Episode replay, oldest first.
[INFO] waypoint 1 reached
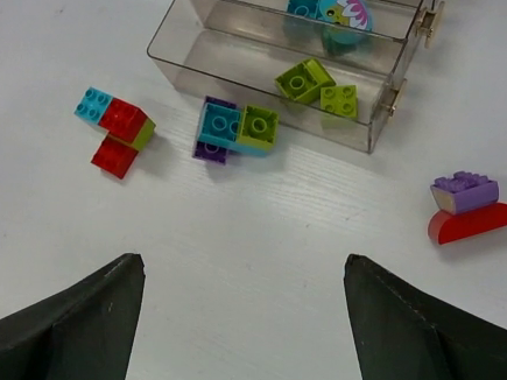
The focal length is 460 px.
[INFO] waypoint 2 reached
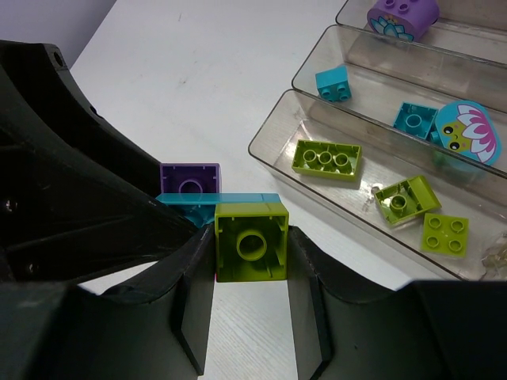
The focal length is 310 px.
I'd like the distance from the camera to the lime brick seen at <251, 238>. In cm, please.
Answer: 14.0
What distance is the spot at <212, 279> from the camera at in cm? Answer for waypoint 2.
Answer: 12.9
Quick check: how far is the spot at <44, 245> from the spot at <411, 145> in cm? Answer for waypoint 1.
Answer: 37.6
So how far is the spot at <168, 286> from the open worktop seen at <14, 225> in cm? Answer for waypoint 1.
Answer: 19.5
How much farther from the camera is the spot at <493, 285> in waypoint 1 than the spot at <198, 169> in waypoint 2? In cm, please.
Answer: 19.5
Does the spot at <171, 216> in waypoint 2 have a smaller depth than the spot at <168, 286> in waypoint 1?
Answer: yep
